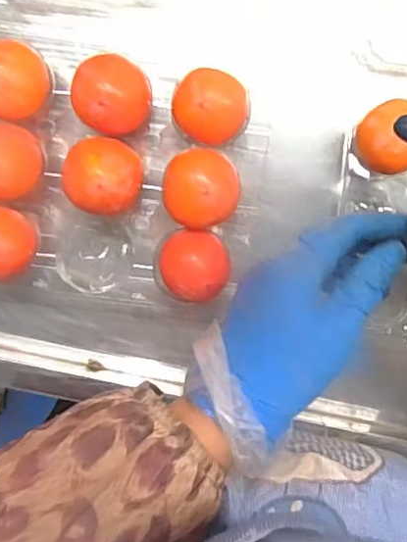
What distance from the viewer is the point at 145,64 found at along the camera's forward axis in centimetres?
40.1

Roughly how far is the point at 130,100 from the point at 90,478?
8.03 inches

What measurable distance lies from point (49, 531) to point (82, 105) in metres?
0.218

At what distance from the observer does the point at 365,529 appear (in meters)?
0.324

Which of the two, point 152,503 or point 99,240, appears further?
point 99,240

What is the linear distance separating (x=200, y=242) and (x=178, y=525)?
0.536 ft

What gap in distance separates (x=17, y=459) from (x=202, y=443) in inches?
3.12

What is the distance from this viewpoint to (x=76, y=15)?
0.390m

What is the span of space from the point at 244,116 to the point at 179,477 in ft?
0.687

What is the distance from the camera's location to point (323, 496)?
1.079ft

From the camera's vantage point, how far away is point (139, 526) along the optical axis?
10.08 inches

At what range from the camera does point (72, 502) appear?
10.35 inches

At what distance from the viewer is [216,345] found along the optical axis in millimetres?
288

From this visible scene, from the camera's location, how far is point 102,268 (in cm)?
40.7

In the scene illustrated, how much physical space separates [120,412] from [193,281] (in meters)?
0.103

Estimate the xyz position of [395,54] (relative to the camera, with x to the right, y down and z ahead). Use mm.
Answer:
(127, -143, 392)

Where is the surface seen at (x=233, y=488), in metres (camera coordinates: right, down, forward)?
(0.017, 0.115, 0.330)

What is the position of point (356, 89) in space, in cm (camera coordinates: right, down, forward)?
(10.2, -12.1, 39.8)

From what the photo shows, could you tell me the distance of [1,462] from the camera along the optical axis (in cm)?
27.6
